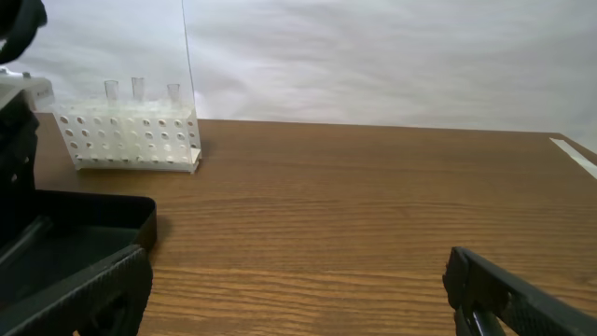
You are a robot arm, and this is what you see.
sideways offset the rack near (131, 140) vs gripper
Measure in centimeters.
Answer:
Maybe 23.2 cm to the left.
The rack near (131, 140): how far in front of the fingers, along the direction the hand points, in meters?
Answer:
0.309 m in the pointing direction.
